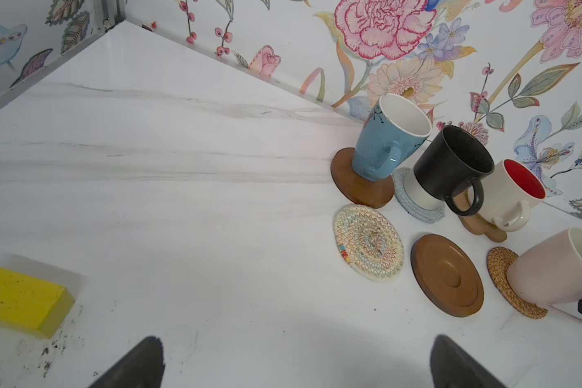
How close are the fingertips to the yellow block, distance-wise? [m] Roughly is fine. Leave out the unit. 0.23
